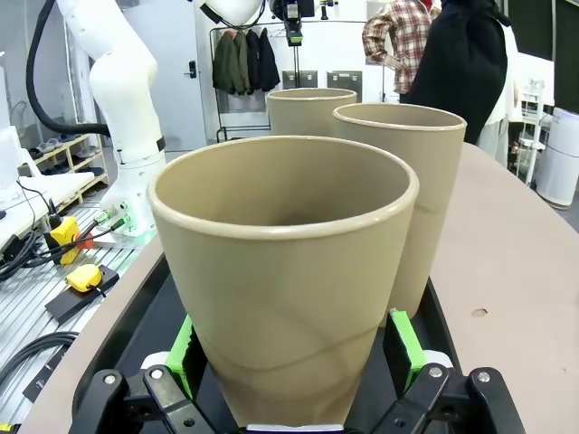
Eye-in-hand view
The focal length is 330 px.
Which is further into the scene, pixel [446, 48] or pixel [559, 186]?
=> The farther one is pixel [559, 186].
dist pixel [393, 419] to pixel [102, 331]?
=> It comes to 25.8cm.
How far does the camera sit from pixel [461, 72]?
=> The depth is 117.9cm.
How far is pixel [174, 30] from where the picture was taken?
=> 328.7cm.
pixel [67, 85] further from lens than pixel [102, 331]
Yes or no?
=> Yes.
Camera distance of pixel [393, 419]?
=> The camera is 7.5cm from pixel [393, 419].
